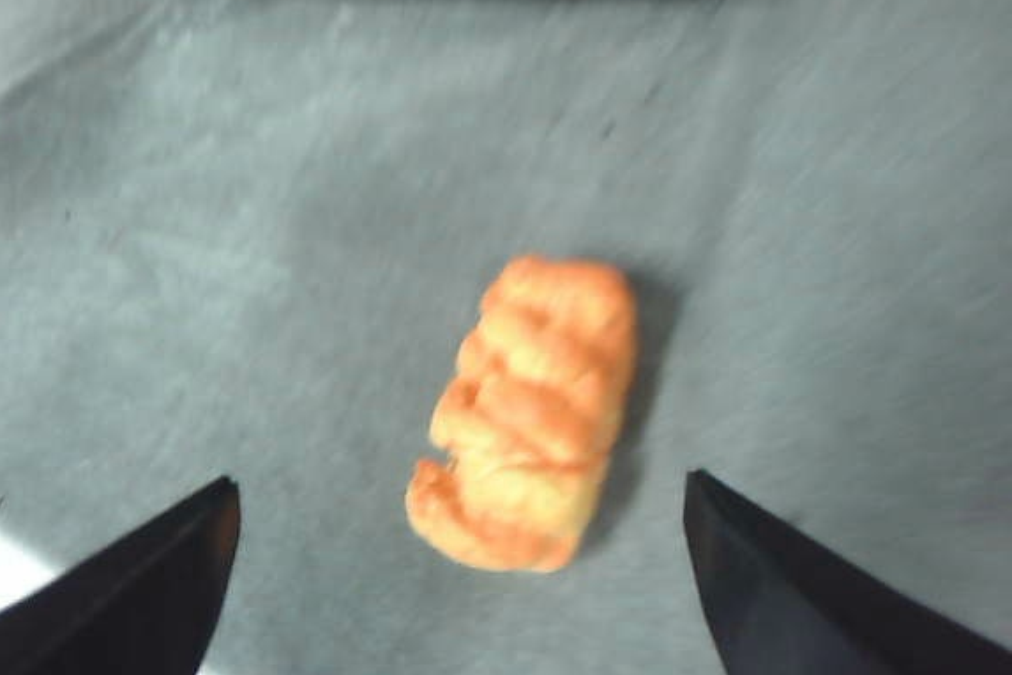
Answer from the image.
Is the bread more than 10 cm in width?
(A) No (B) Yes
A
longest dimension the bread
(A) 10.8 cm (B) 5.3 cm (C) 22.1 cm
A
what depth is the bread at
(A) 40.9 cm (B) 25.2 cm (C) 15.6 cm (D) 66.2 cm
B
